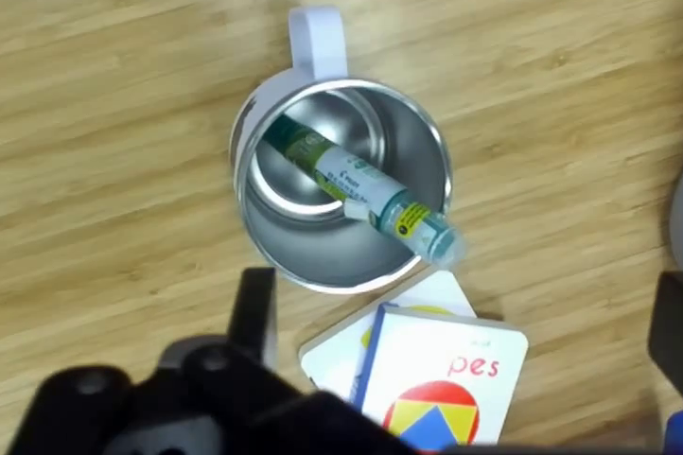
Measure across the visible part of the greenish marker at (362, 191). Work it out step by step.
Real span ≈ 2.4 cm
Opposite edges: (347, 217), (377, 168)
Apparent span = sqrt((377 - 347)^2 + (217 - 168)^2) = 57 px
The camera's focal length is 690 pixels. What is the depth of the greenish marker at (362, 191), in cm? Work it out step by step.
Depth = focal length * real span / apparent span = 690 * 2.4 / 57 = 29.1 cm
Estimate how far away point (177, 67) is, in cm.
34.7
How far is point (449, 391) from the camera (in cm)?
39.4
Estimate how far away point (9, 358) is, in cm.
36.9
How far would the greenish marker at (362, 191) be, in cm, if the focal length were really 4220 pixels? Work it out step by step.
Depth = focal length * real span / apparent span = 4220 * 2.4 / 57 = 177.7 cm
